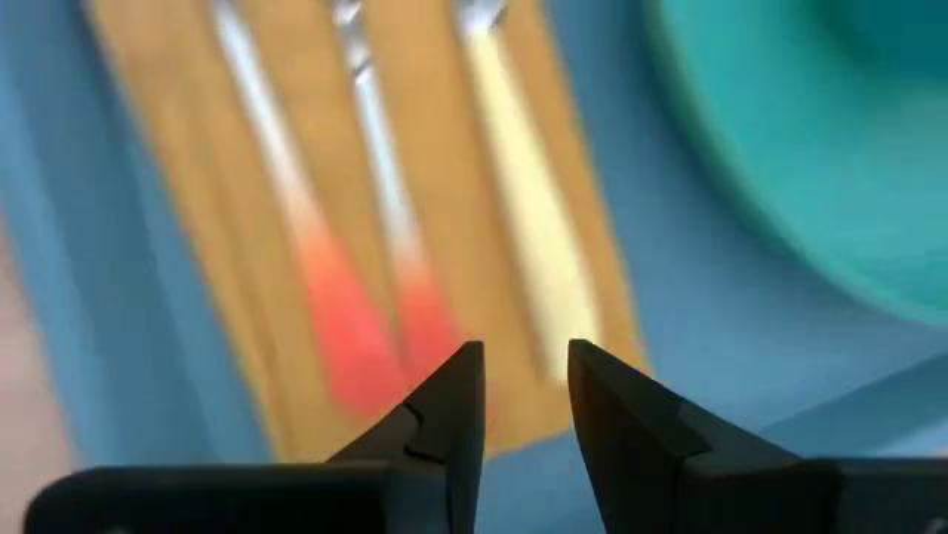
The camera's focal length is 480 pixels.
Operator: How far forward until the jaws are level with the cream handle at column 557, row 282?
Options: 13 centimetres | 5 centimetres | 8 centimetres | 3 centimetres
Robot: 5 centimetres
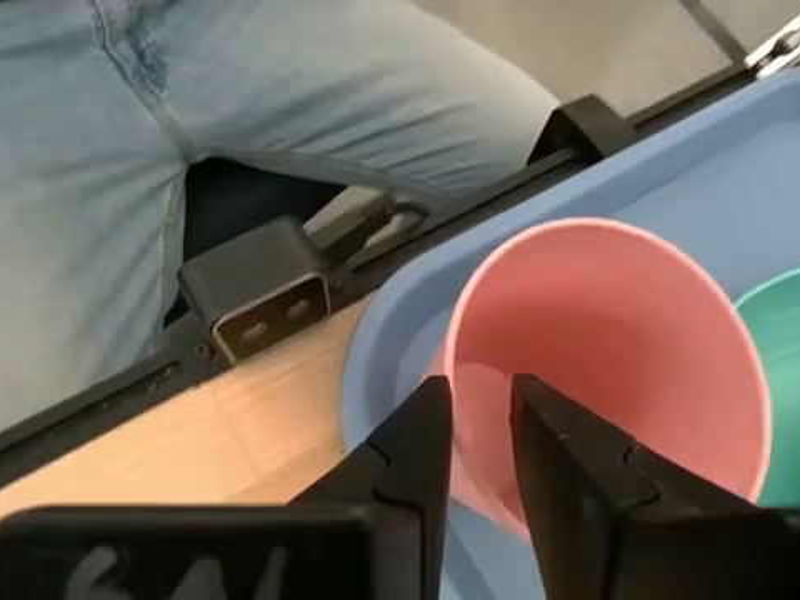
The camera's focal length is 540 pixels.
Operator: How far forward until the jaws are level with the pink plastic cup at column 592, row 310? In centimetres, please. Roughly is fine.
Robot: 4 centimetres
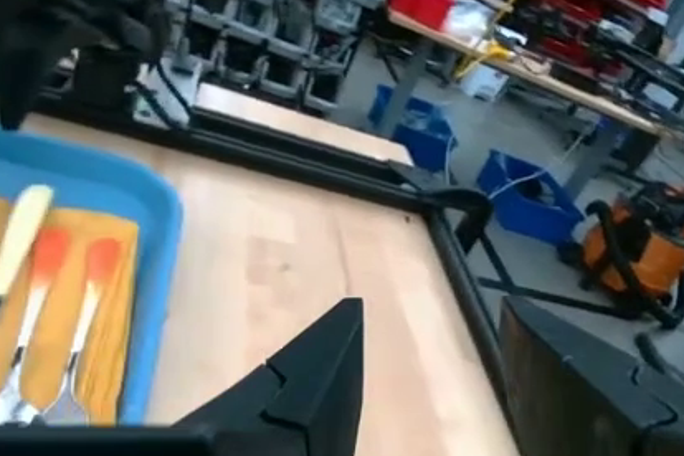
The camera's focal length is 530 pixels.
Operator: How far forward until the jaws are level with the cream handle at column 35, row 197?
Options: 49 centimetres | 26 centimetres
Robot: 26 centimetres
